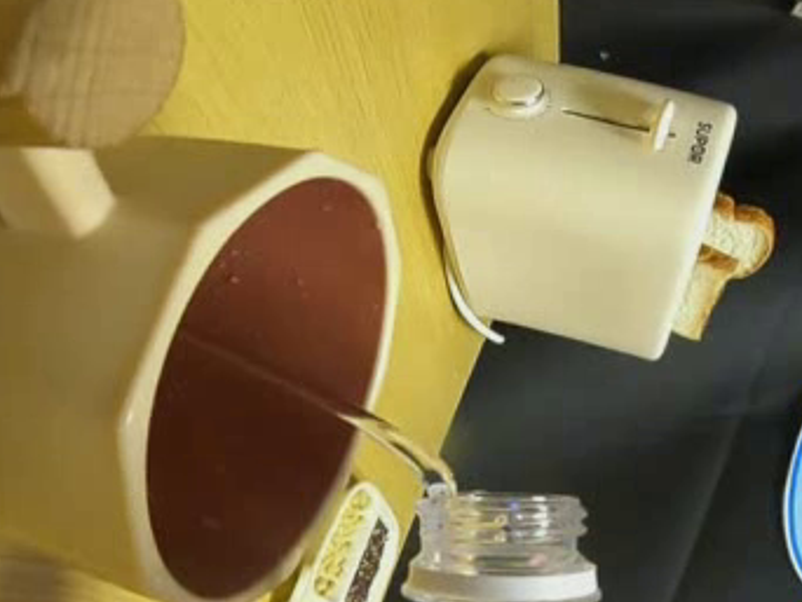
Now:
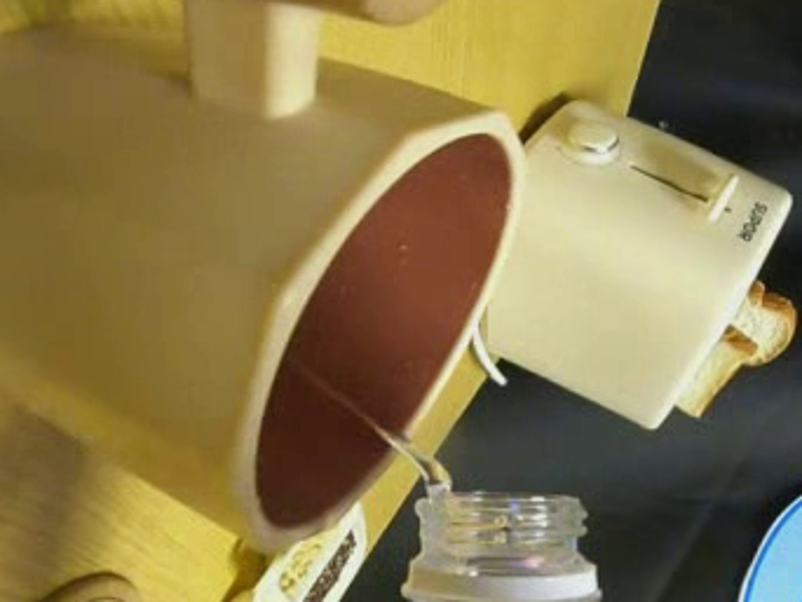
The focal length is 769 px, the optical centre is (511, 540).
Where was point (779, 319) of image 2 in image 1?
[756, 229]
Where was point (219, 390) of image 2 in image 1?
[107, 514]
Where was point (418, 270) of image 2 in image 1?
[319, 302]
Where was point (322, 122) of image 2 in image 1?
[123, 229]
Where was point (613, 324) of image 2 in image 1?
[588, 267]
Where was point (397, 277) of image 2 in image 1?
[302, 309]
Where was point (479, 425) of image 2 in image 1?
[489, 387]
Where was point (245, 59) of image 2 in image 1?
[26, 188]
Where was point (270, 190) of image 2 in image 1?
[92, 306]
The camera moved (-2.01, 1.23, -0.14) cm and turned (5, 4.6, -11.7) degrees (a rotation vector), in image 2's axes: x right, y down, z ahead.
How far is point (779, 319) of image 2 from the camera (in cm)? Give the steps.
Same point in image 1: (756, 229)
Lens distortion: too large to triangulate
Estimated depth ≈ 49.6 cm
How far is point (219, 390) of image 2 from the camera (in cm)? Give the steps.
Same point in image 1: (107, 514)
Lens distortion: too large to triangulate
Estimated depth ≈ 7.9 cm
